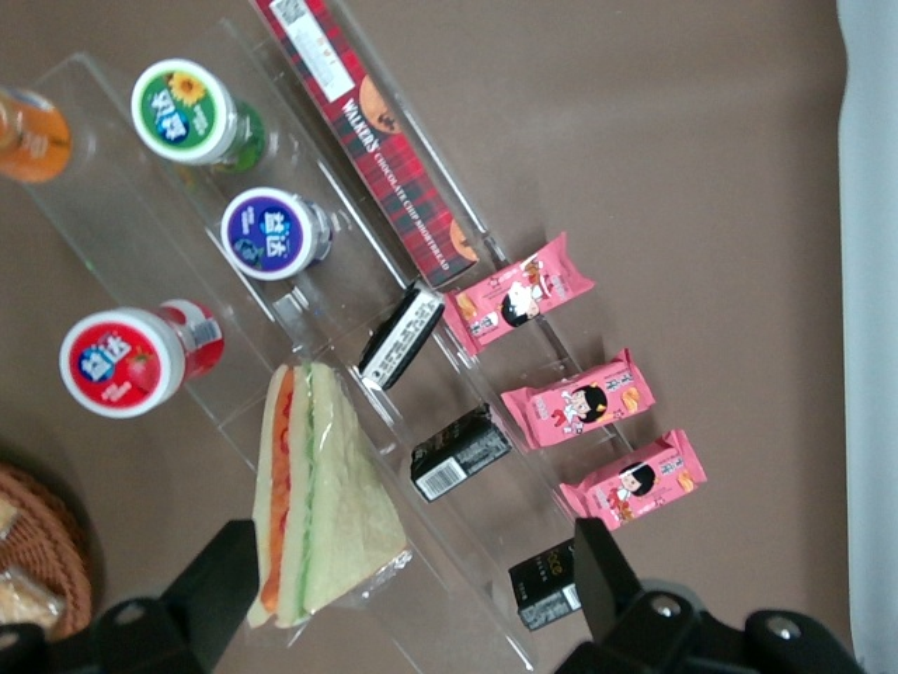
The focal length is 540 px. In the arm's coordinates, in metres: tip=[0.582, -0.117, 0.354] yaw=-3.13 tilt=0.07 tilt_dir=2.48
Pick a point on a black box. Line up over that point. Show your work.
Black box: pixel (543, 586)
Where the gripper would land: (424, 329)
Gap right in the image ≈ 0.086 m
Gap up in the image ≈ -0.182 m
Image right, in the arm's axes = (cos(yaw), sin(yaw)) = (cos(-3.13), sin(-3.13)) = (-1.000, -0.012)
Image up, in the arm's axes = (-sin(yaw), cos(yaw)) = (0.012, -1.000)
Move = gap right × image right + gap up × image up = 0.086 × (-1.000, -0.012) + (-0.182) × (0.012, -1.000) = (-0.088, 0.181) m
Target = tip + move = (0.582, -0.117) + (-0.088, 0.181) = (0.494, 0.064) m
Distance to move = √((-0.088)² + 0.181²) = 0.201 m
Already lined up (within 0.02 m)? 0.201 ≥ 0.02, so no
